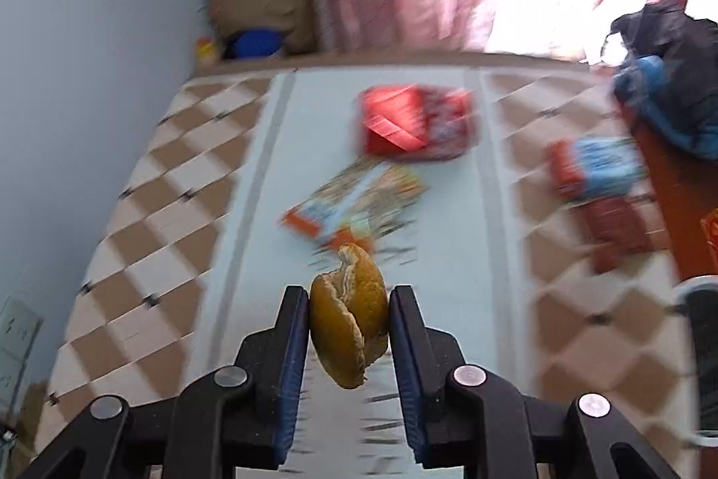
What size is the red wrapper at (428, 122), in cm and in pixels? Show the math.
Real span: about 10.2 cm
Opposite edges: (362, 122), (472, 122)
Span in pixels = 472 - 362 = 110 px
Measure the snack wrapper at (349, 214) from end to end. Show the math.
Real span: about 10.6 cm
Opposite edges: (316, 240), (410, 169)
Span in pixels = sqrt((410 - 316)^2 + (240 - 169)^2) = 118 px
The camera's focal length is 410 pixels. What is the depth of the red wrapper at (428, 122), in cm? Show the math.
Distance from the camera = focal length * real span / span in pixels = 410 * 10.2 / 110 = 38.0 cm
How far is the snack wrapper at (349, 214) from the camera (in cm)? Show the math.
Distance from the camera = focal length * real span / span in pixels = 410 * 10.6 / 118 = 36.8 cm
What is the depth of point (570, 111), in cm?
42.9
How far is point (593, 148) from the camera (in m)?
0.350
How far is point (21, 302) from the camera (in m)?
0.527
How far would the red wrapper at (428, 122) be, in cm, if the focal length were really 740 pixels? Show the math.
Distance from the camera = focal length * real span / span in pixels = 740 * 10.2 / 110 = 68.6 cm
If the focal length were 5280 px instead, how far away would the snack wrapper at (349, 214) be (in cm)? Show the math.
Distance from the camera = focal length * real span / span in pixels = 5280 * 10.6 / 118 = 474.3 cm
